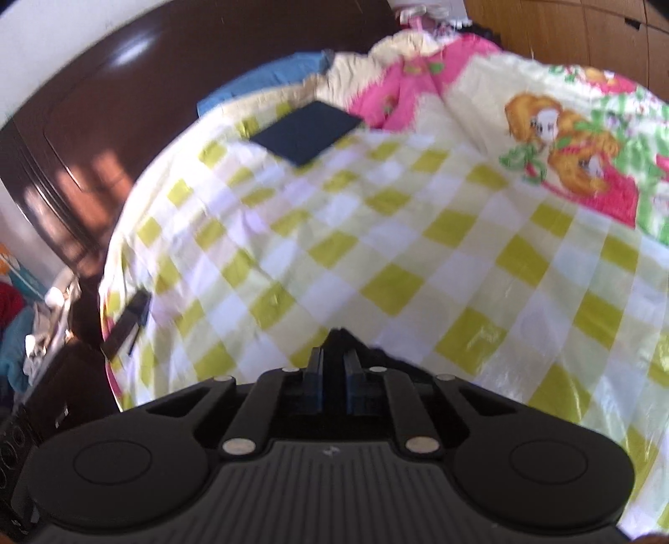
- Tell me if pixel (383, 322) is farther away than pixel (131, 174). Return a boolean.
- false
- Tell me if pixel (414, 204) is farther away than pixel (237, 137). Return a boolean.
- false
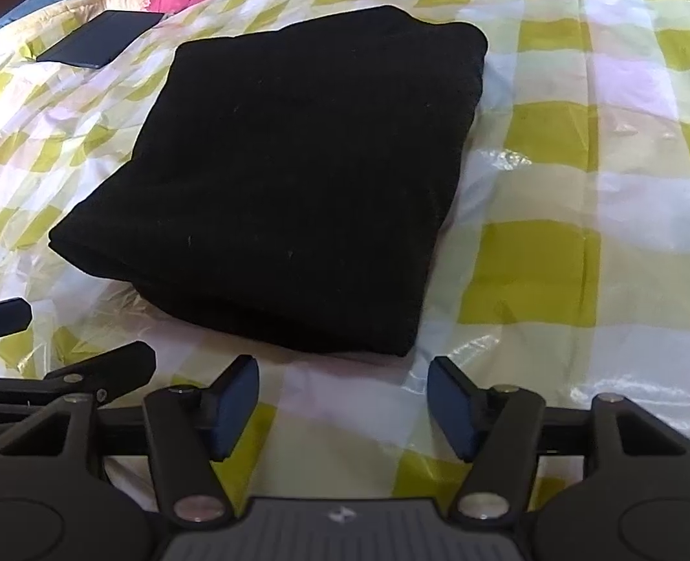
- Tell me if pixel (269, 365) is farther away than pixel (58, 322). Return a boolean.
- false
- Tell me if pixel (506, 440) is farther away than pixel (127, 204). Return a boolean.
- false
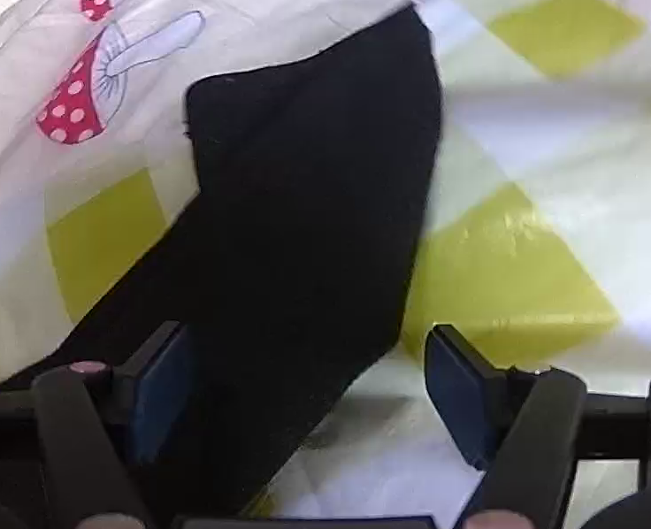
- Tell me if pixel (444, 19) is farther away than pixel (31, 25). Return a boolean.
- false
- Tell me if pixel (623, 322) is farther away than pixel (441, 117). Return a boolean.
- false
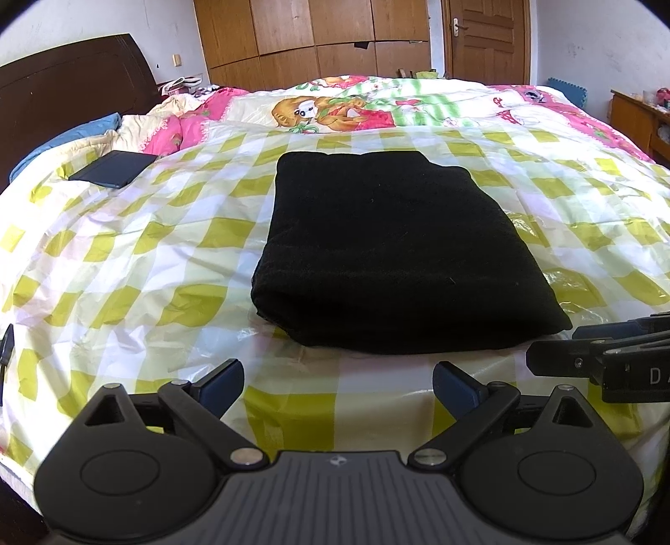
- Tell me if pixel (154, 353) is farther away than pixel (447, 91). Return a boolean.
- false
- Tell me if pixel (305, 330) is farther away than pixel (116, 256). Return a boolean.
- false
